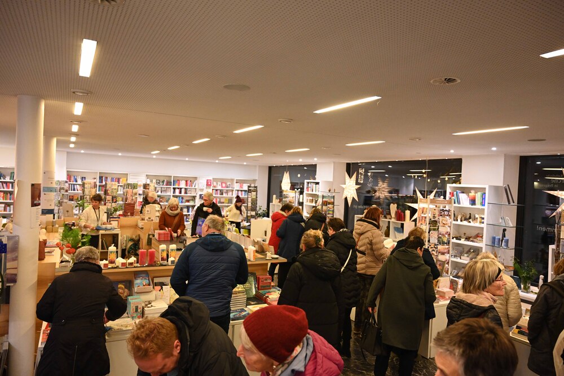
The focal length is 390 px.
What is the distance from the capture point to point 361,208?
12664 mm

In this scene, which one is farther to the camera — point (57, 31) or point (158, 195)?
point (158, 195)

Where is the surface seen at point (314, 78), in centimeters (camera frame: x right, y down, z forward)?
(26, -88, 313)

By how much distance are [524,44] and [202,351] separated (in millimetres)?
2423

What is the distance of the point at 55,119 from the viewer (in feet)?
20.0

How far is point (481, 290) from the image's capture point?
2943 mm

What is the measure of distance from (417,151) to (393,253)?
196 inches

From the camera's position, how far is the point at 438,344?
4.91 ft

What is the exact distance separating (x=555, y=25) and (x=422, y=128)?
3.34 m

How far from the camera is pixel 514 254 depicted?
8.06 metres

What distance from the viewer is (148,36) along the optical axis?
2.40 metres

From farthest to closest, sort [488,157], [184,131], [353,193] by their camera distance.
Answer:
[353,193], [488,157], [184,131]

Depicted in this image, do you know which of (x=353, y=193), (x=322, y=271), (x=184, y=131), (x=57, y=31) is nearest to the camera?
(x=57, y=31)

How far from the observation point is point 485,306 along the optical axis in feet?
9.31

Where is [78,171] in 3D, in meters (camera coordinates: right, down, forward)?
(-7.65, -0.61, 14.65)

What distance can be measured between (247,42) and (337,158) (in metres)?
8.95

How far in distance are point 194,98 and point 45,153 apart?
6.27 metres

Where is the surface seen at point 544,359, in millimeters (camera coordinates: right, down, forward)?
(2007, 1311, 2984)

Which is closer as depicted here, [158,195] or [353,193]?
[353,193]

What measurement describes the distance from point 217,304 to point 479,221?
6.90m

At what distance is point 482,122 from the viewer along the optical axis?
4.63 m

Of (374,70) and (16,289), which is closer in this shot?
(374,70)

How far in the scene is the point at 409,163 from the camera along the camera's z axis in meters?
10.9
